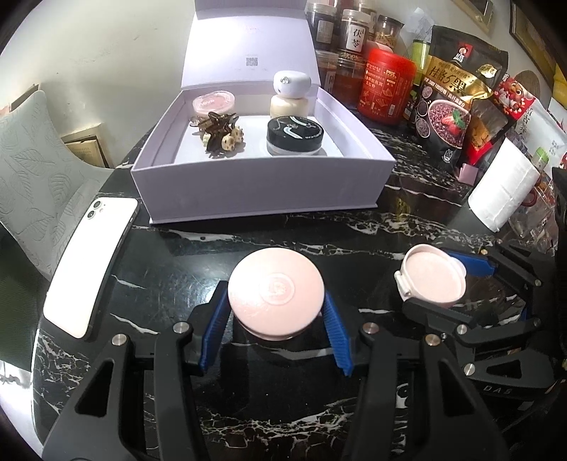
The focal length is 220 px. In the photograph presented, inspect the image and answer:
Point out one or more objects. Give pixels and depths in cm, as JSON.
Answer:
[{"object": "small pink jar", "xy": [213, 102], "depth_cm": 23.9}, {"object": "black-lidded jar", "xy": [295, 133], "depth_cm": 22.5}, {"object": "open lilac gift box", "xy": [262, 187], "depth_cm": 17.0}, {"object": "round pink compact lid", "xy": [275, 294], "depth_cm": 10.6}, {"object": "white phone", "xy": [92, 262], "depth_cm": 13.8}, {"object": "red canister", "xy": [386, 87], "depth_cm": 30.9}]

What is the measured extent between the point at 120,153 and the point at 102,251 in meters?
0.76

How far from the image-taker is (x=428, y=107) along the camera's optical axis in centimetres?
28.9

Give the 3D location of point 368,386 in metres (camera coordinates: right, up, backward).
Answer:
(0.028, -0.048, -0.048)

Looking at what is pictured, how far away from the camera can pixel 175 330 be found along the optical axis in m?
0.07

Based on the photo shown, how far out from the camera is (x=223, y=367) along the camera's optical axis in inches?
4.50

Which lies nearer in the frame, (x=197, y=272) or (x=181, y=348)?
(x=181, y=348)

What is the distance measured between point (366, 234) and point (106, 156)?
96.9cm

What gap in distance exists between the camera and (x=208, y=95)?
0.24m

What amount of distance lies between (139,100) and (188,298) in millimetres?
700

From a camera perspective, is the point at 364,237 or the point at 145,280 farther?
the point at 364,237

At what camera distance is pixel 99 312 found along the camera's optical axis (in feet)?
0.40

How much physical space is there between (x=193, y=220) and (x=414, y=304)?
18.8cm

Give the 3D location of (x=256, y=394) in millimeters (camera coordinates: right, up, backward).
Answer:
(-12, -103, -105)

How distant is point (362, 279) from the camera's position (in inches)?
6.34

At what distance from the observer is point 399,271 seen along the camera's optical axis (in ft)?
0.45

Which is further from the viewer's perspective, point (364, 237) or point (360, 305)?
point (364, 237)

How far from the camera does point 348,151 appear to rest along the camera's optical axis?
24.7 cm
